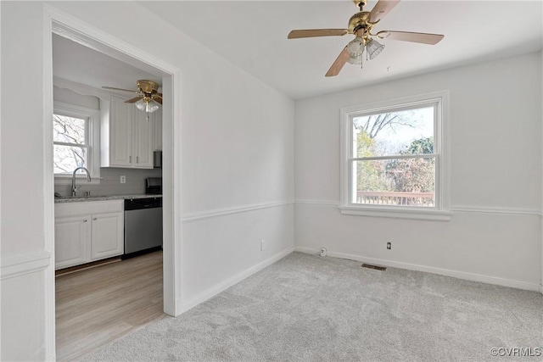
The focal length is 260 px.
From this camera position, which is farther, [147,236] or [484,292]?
[147,236]

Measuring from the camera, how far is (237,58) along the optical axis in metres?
2.73

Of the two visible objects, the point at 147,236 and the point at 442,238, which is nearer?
the point at 442,238

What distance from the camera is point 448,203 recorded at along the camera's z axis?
9.98 feet

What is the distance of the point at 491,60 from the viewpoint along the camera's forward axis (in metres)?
2.79

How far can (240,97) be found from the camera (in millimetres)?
2980

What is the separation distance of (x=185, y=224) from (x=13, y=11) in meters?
1.67

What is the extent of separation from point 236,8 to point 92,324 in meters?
2.70

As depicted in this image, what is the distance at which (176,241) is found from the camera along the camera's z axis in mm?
2205

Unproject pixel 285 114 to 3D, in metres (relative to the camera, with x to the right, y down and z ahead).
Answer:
(0.21, -1.00, 3.93)

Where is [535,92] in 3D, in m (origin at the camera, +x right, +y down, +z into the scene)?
(2.65, -0.89, 2.61)

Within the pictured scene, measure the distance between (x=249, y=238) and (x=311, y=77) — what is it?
7.01ft

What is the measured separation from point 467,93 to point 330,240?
8.11 feet

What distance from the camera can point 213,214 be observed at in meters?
2.59

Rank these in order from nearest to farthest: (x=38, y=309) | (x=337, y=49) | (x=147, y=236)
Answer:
(x=38, y=309) → (x=337, y=49) → (x=147, y=236)

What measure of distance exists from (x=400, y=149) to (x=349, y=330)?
2.37 m

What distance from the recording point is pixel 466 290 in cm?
267

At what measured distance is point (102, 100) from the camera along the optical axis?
393 cm

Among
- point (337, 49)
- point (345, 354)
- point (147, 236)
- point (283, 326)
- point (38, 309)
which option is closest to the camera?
point (38, 309)

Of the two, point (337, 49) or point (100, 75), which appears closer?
point (337, 49)

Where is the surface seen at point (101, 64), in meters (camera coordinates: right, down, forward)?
(-1.85, -1.27, 2.82)

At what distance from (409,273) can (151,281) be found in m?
3.06

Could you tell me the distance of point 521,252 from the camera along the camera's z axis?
2.71 meters
